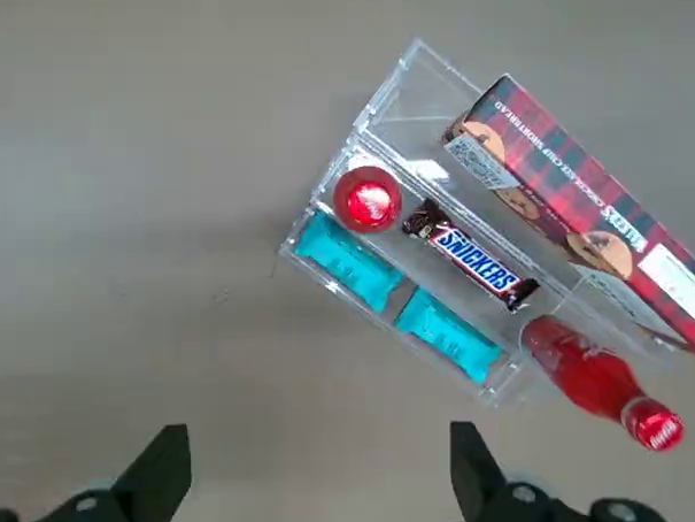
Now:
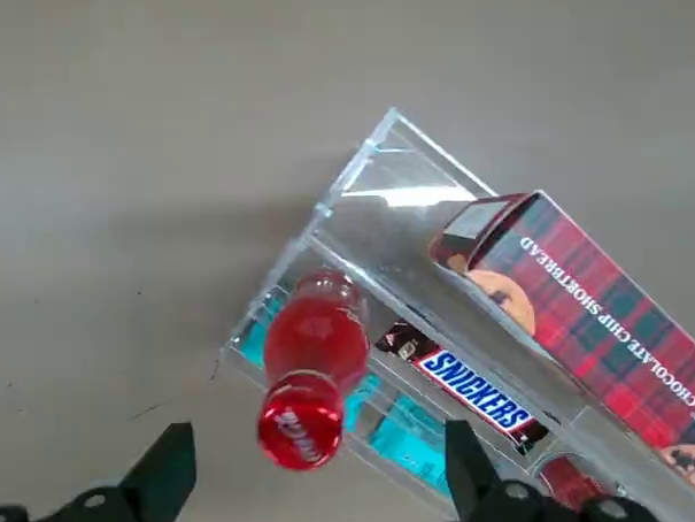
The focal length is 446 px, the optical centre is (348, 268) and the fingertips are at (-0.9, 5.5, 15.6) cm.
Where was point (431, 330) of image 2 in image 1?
[442, 203]
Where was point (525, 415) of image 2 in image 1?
[513, 279]
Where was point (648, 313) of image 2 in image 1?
[573, 148]
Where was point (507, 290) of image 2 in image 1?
[487, 134]
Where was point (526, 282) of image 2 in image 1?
[498, 128]
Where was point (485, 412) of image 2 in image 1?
[483, 277]
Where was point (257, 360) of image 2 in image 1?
[308, 253]
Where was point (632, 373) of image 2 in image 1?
[564, 186]
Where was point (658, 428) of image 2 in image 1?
[581, 221]
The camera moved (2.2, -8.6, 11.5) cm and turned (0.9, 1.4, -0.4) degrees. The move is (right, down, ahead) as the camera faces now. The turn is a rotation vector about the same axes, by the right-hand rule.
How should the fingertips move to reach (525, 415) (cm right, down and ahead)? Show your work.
Match in image 1: (513, 279)
Lens distortion: small
Corrected for the turn = (513, 279) rotated by (-0.9, -1.4, 0.4) degrees = (501, 287)
Disparity in y = 287 - 415 = -128 px
Pixels from centre = 287 - 268 = 19 px
Depth = (focal length * move down - pixels from centre * move ahead) / disparity = (446 * (-8.6) - 19 * 11.5) / (-128) = (-3835.6 - 218.5) / (-128) = -4054.1 / (-128) = 31.7 cm
Right of the camera = (x - centre x) * depth / focal length = (525 - 348) * 31.7 / 446 = 12.6 cm
Down from the camera = (y - centre y) * depth / focal length = (415 - 268) * 31.7 / 446 = 10.4 cm
From the fingertips = (right, down, depth) - fingertips = (12.6, 10.4, 31.7) - (-0.9, 5.5, 15.6) = (13.5, 4.9, 16.1) cm
Is that point where the fingertips would close? no
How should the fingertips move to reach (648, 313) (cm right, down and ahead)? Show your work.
Match in image 1: (573, 148)
Lens distortion: small
Corrected for the turn = (573, 148) rotated by (-0.9, -1.4, 0.4) degrees = (559, 158)
Disparity in y = 158 - 313 = -155 px
Pixels from centre = 158 - 268 = -110 px
Depth = (focal length * move down - pixels from centre * move ahead) / disparity = (446 * (-8.6) - (-110) * 11.5) / (-155) = (-3835.6 - (-1265)) / (-155) = -2570.6 / (-155) = 16.6 cm
Right of the camera = (x - centre x) * depth / focal length = (648 - 348) * 16.6 / 446 = 11.2 cm
Down from the camera = (y - centre y) * depth / focal length = (313 - 268) * 16.6 / 446 = 1.7 cm
From the fingertips = (right, down, depth) - fingertips = (11.2, 1.7, 16.6) - (-0.9, 5.5, 15.6) = (12.1, -3.8, 1.0) cm
Is that point where the fingertips would close? no
